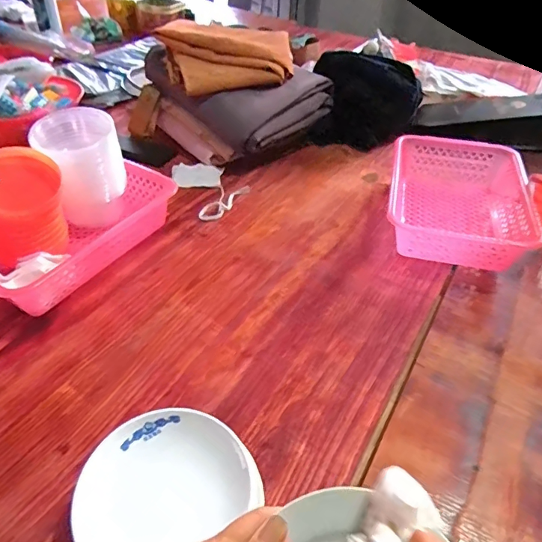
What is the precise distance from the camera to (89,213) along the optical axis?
27.65 inches

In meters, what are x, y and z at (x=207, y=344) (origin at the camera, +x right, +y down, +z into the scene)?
(-0.080, 0.094, 0.581)

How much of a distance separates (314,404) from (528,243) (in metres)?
0.385

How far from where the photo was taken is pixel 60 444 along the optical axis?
48.3 centimetres

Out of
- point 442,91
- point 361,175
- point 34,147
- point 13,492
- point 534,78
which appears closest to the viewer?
point 13,492

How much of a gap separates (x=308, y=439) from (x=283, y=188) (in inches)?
19.41

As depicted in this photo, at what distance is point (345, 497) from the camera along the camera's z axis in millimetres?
271

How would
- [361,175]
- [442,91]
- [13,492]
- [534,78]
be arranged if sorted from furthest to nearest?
[534,78]
[442,91]
[361,175]
[13,492]

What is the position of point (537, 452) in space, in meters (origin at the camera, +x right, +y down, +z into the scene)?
(0.285, 0.194, 0.489)

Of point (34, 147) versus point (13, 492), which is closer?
point (13, 492)

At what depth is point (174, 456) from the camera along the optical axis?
1.394 feet

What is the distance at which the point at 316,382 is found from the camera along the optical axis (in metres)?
0.543

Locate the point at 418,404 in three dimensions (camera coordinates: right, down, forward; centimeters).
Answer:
(16.7, 15.1, 51.8)

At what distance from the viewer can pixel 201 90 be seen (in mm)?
862

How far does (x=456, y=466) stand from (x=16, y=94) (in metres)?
1.013

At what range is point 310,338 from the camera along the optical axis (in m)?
0.591

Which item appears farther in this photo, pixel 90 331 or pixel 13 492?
pixel 90 331

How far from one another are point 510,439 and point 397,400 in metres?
0.126

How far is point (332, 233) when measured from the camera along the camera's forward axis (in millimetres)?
753

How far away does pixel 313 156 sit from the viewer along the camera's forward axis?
3.132 ft

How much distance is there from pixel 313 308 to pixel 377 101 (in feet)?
1.748

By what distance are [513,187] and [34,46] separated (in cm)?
136.1

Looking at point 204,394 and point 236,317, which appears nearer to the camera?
point 204,394
